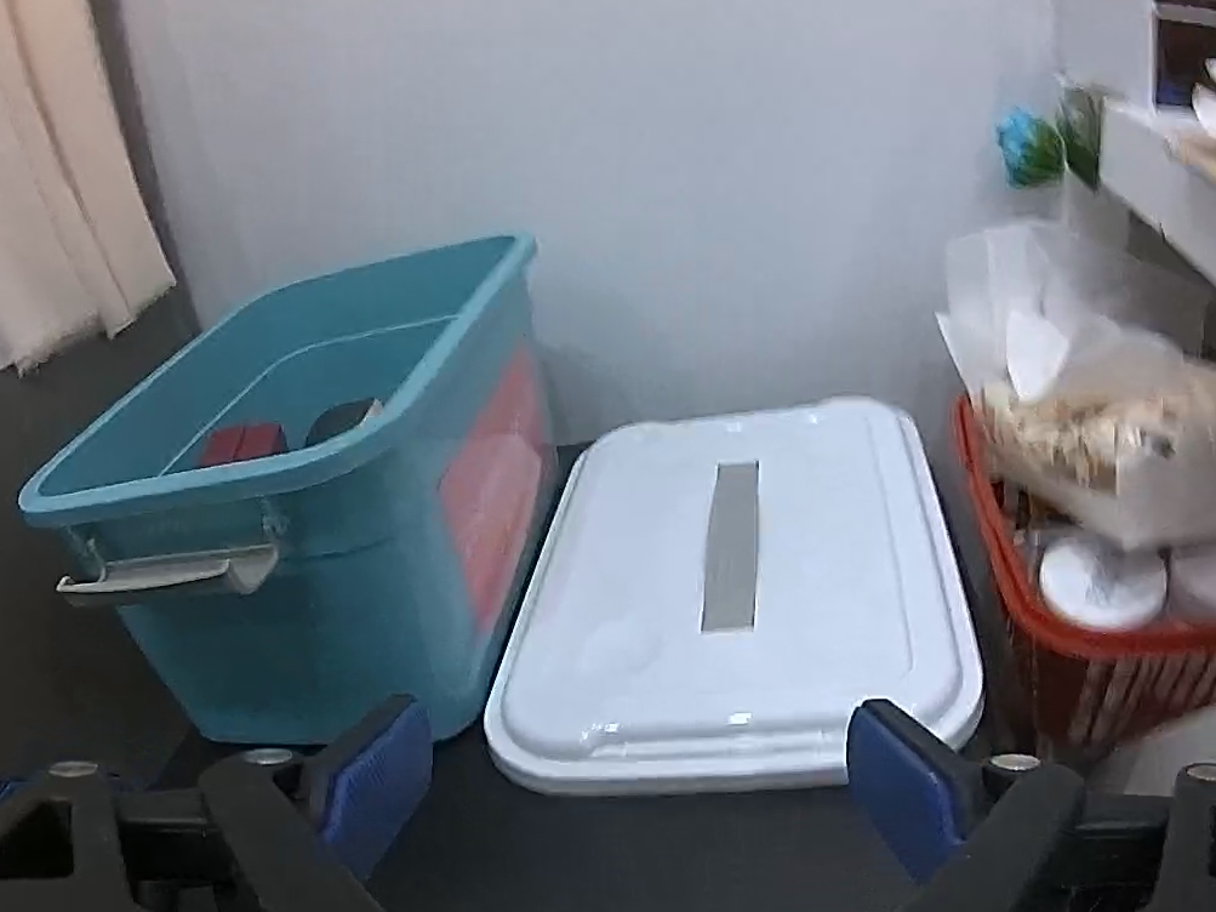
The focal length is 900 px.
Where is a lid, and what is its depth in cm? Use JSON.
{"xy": [734, 580], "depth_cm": 40.6}
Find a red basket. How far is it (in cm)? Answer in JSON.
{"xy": [1097, 689], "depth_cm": 32.4}
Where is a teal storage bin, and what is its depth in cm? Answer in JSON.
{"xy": [290, 591], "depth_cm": 32.7}
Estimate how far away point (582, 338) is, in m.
0.609
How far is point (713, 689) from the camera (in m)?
0.348
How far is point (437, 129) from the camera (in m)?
0.546
